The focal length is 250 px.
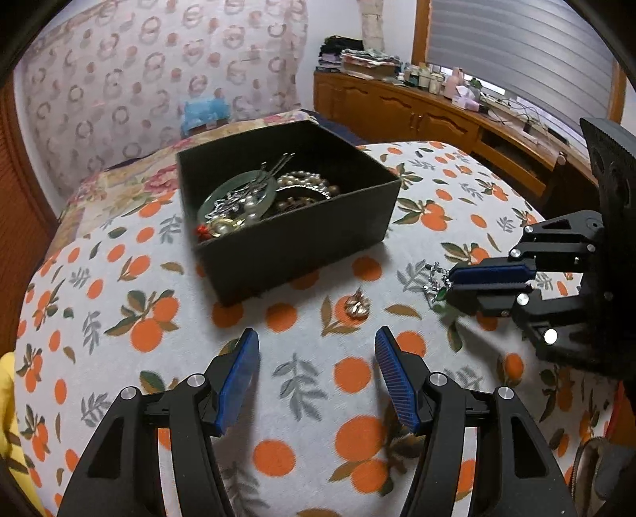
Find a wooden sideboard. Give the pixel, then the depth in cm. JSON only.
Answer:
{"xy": [437, 119], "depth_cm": 104.1}

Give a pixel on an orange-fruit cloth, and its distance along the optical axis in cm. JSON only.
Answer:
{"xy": [119, 318], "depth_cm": 13.2}

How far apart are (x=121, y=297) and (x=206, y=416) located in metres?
0.143

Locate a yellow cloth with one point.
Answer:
[10,418]

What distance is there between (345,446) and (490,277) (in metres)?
0.128

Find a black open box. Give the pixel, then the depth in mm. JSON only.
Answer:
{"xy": [302, 235], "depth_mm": 131}

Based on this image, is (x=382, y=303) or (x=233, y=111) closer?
(x=382, y=303)

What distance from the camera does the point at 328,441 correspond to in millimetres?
101

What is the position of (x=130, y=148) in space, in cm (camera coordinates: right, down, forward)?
(-142.9, -93.7, 128.3)

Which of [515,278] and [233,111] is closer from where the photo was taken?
[515,278]

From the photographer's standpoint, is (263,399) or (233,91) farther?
(233,91)

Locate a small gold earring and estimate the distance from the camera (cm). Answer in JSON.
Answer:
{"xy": [357, 305], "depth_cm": 14.7}

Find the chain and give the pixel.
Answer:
[435,278]

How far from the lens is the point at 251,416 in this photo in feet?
0.352

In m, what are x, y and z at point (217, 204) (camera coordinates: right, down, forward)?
(-0.087, -0.057, 0.195)

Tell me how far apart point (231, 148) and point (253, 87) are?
76.02 inches

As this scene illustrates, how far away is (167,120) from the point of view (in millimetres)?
1337

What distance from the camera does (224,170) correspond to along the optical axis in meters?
0.195

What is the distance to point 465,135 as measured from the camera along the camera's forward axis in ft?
3.117

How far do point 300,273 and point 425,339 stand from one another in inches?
3.58

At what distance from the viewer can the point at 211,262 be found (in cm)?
11.0

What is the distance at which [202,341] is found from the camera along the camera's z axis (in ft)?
0.428

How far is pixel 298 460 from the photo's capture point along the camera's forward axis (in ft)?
0.309
